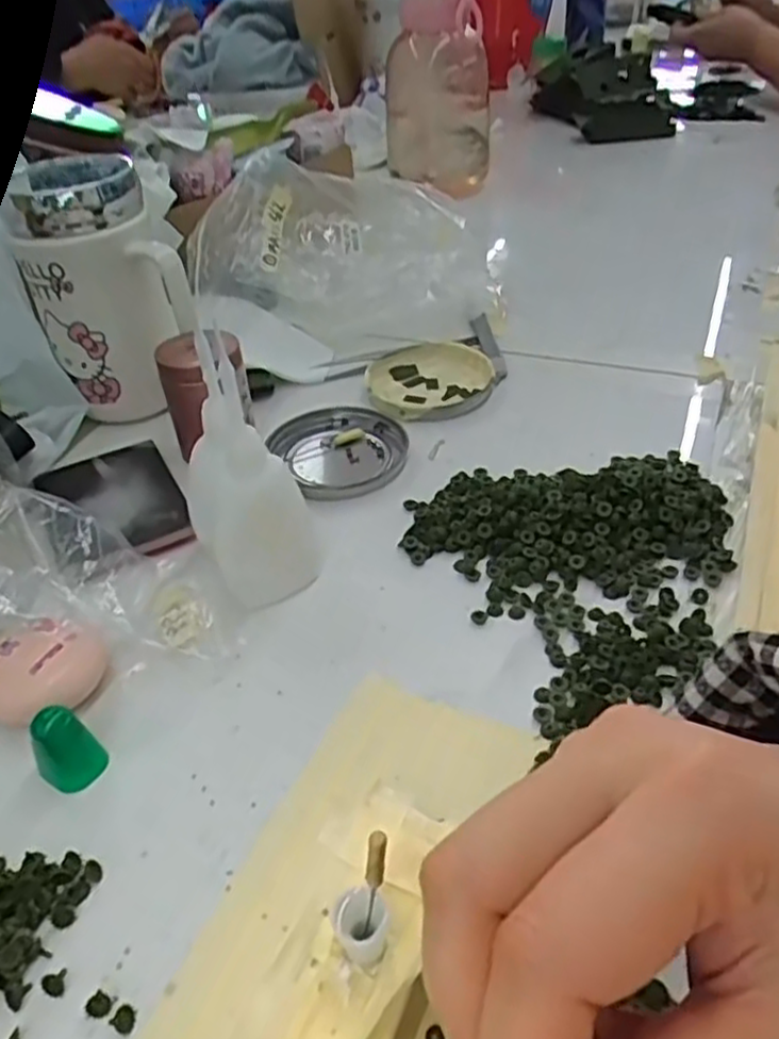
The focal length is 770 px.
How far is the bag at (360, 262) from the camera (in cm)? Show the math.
Edges: (213, 201), (492, 308)
Actual span ≈ 21.6 cm
Span in the image = sqrt((492 - 213)^2 + (308 - 201)^2) = 299 px
Depth = focal length * actual span / span in the image = 770 * 21.6 / 299 = 55.6 cm
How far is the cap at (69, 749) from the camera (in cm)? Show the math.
Edges: (34, 715), (93, 783)
Actual span ≈ 3.2 cm
Span in the image = sqrt((93 - 34)^2 + (783 - 715)^2) = 90 px
Depth = focal length * actual span / span in the image = 770 * 3.2 / 90 = 27.4 cm
